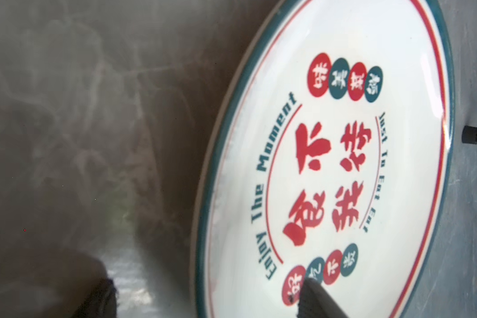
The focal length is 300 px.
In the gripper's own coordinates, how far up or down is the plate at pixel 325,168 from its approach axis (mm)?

up 4 millimeters

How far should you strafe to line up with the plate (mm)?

right 56 millimeters

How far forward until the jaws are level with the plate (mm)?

around 60 millimeters

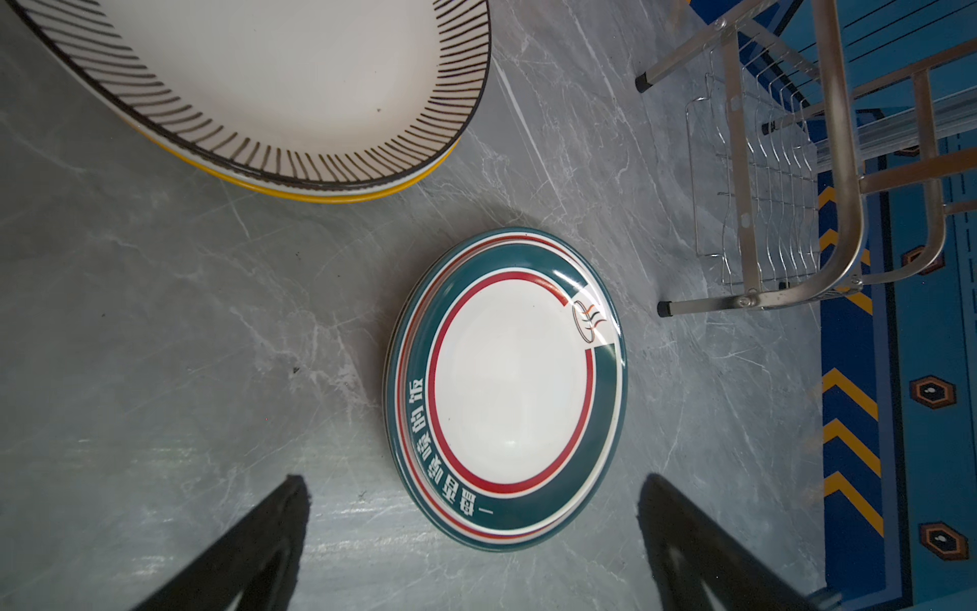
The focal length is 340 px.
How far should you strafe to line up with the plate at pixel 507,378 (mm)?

right 20 millimeters

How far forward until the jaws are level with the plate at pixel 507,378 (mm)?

around 130 millimeters

